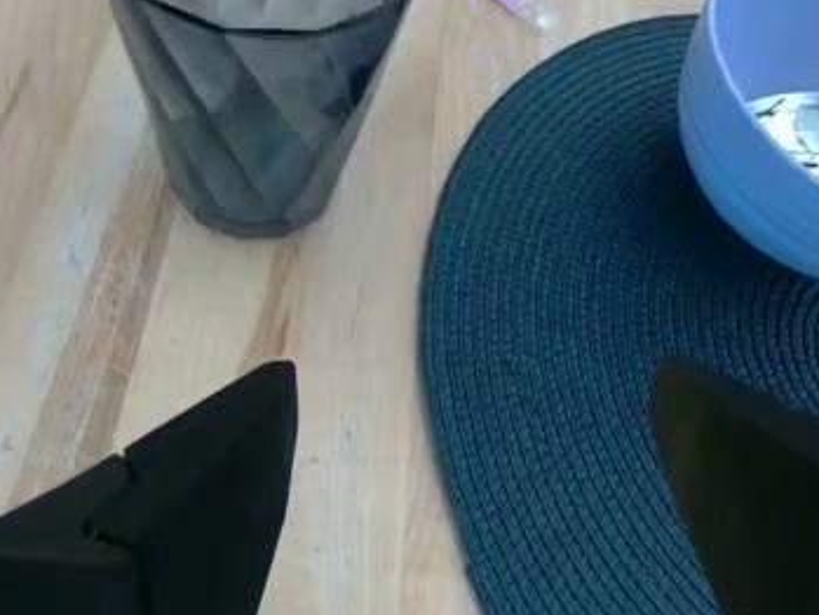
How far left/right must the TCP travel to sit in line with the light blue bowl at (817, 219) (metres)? 0.125 to the right
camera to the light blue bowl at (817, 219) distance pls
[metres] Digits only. 0.245
